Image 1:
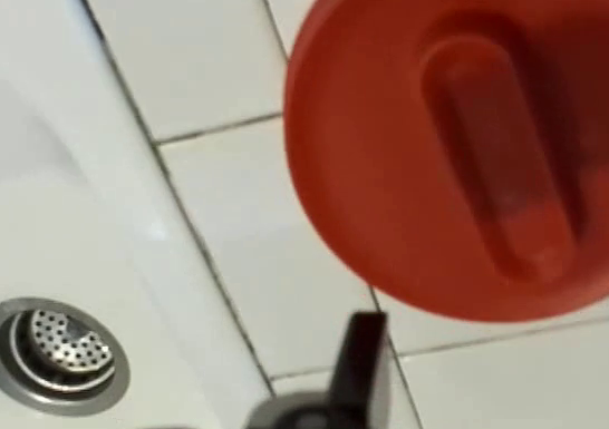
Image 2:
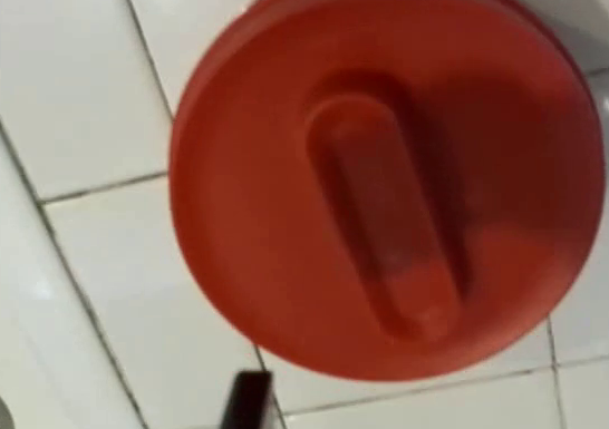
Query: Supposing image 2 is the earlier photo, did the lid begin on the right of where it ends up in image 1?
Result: no
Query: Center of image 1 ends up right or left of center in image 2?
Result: left
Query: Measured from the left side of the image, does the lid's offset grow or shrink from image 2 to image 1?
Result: grow
